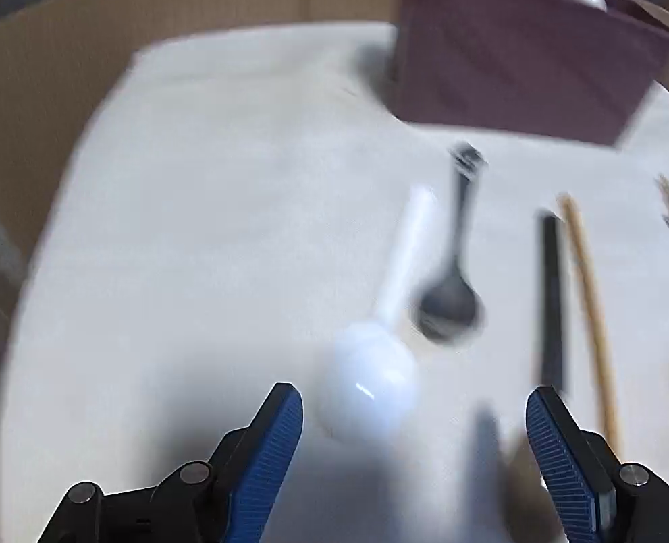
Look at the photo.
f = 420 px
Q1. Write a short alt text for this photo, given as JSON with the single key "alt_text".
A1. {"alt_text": "Open gripper above spoons and a thin wooden stick on a pale surface, with a dark box behind"}

Q2. Assess if point <220, 41> is at a larger distance from the camera than point <658, 424>.
A2. Yes.

Q3. How far into the scene is the white spoon seen at <374, 377>, counting from the camera? [millimetres]
A3. 151 mm.

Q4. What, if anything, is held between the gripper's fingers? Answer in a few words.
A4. Nothing is held.

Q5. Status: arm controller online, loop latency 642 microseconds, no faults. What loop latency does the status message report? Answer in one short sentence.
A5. The reported loop latency is 642 microseconds.

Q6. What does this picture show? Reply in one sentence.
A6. A gripper with blue-padded fingers is over a pale surface with a white spoon, a dark grey spoon, other slim utensils and a dark purplish box.

Q7. So how far away from us is the dark-handled spoon seen at <551, 309> in this picture? [millimetres]
A7. 167 mm.

